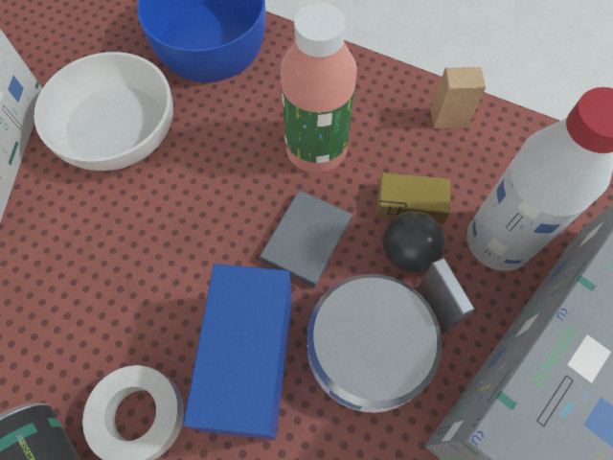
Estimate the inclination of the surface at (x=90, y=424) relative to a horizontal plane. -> 0 degrees
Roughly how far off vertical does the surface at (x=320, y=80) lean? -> 25 degrees
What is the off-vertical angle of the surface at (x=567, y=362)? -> 90 degrees
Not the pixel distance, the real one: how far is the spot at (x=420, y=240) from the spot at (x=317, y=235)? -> 8 centimeters
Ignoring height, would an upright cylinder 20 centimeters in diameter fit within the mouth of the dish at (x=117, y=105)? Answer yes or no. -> no
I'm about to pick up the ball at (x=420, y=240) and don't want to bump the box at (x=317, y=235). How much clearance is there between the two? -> 3 centimeters
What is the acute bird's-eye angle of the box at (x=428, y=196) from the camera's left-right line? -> 6 degrees
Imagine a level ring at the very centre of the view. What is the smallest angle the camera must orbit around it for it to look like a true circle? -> 24 degrees
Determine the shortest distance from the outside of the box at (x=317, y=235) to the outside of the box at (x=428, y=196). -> 2 centimeters
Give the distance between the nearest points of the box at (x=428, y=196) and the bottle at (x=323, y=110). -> 4 centimeters
